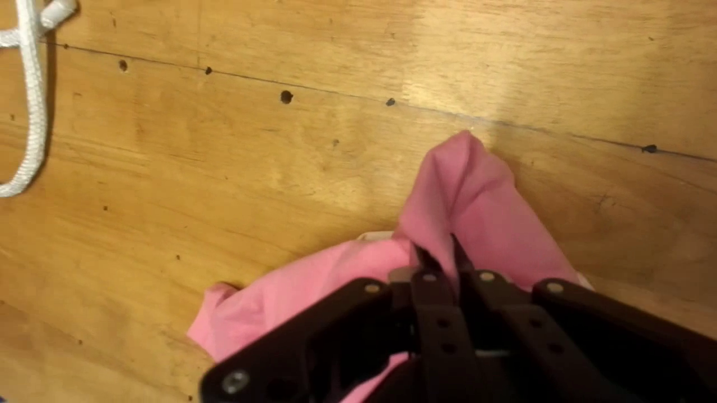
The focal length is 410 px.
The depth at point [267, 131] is 30.3 cm.
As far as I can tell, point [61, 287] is 44.1 cm from the camera.
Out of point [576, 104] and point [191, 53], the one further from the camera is point [191, 53].
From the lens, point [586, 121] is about 22.4 cm away.
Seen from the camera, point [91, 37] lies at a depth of 35.1 cm.
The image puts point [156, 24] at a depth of 32.1 cm.
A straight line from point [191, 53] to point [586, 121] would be 27.8 cm long.
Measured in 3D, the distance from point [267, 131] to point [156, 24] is 12.7 cm.
